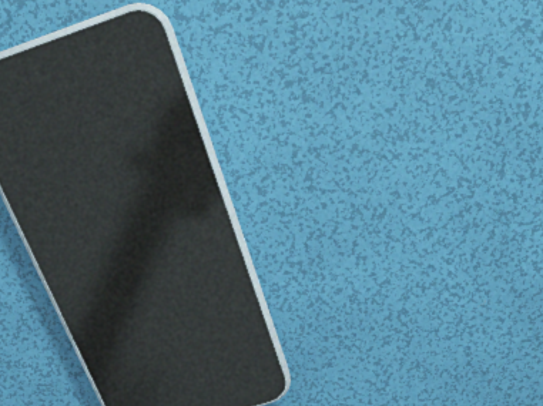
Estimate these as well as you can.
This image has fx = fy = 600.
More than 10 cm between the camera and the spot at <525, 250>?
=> yes
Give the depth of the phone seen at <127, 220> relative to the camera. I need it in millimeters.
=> 197 mm
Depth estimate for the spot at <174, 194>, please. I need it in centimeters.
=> 19.7 cm
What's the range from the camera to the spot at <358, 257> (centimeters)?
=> 21.8 cm
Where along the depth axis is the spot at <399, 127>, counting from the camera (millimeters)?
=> 207 mm
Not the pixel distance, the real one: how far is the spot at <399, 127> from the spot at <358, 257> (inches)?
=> 1.9 in
